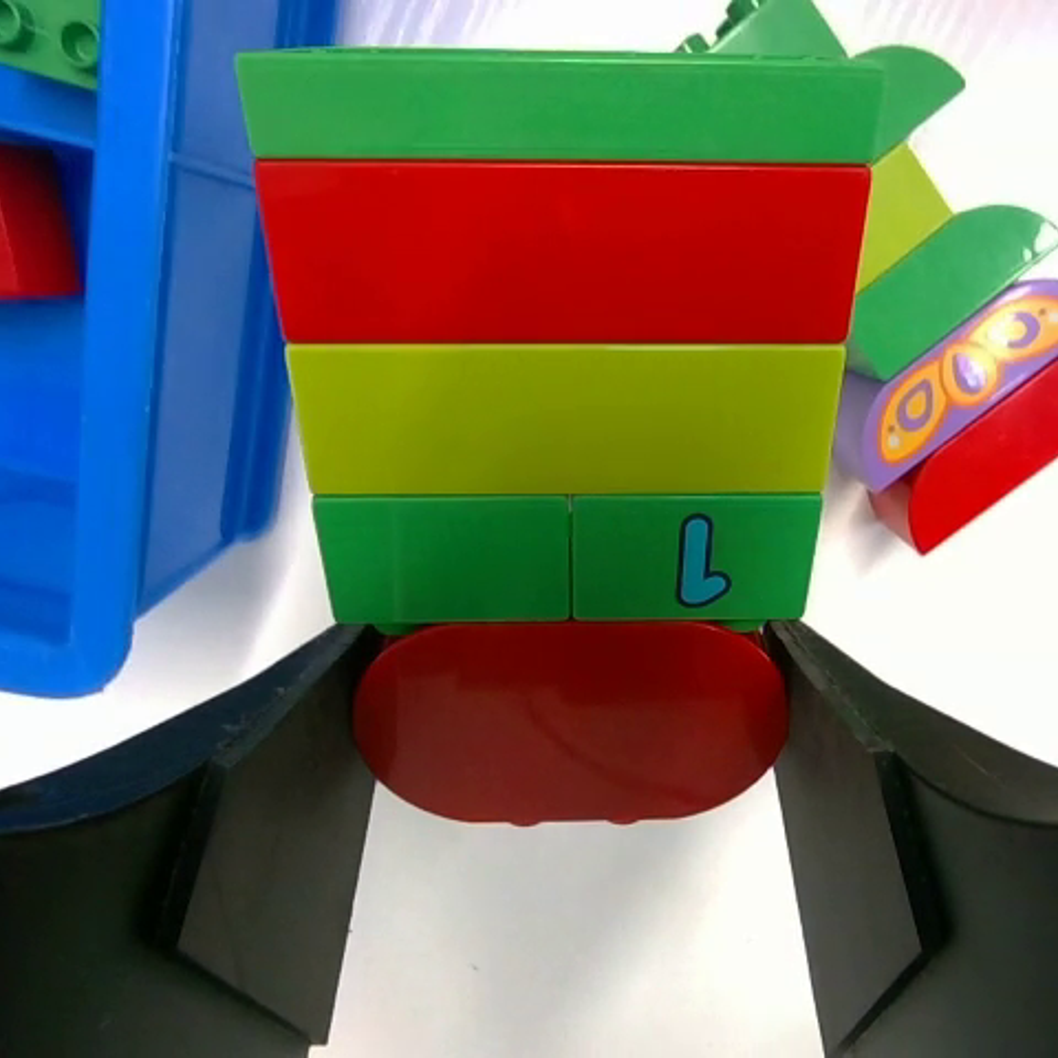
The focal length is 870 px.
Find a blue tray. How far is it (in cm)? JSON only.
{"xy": [95, 435], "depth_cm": 13.5}
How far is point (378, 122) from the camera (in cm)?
8.5
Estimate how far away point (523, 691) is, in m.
0.120
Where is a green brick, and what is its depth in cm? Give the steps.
Position in the image: (655, 556)
Endpoints: (574, 558), (812, 558)
Apparent size = 812 - 574 = 238 px
Physical size ≈ 3.1 cm
Depth = focal length · physical size / apparent size = 870 · 3.1 / 238 = 11.3 cm
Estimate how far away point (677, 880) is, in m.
0.255
